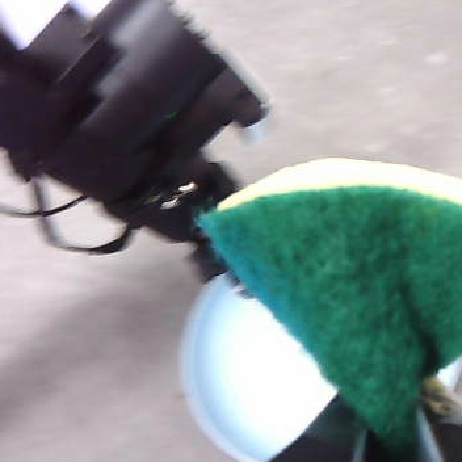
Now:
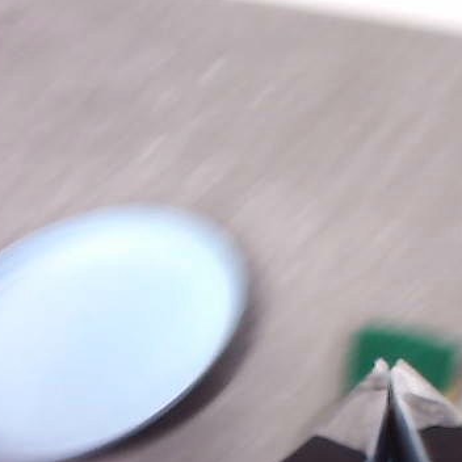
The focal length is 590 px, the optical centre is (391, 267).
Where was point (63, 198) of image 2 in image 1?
hidden
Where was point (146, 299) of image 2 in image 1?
hidden
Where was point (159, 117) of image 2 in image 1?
[385, 107]
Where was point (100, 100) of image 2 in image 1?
[331, 79]
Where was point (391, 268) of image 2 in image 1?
out of view
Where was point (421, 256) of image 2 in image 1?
out of view
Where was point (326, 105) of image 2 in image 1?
out of view
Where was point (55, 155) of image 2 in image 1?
[292, 141]
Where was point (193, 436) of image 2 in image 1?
out of view
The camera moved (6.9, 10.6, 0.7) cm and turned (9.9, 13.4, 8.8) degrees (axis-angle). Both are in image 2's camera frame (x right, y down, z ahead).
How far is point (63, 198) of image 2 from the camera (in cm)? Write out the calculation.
Same point in image 1: hidden, so can't triangulate
Depth ≈ 51.7 cm
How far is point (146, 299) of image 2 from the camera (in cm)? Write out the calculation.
Same point in image 1: hidden, so can't triangulate
Depth ≈ 42.9 cm
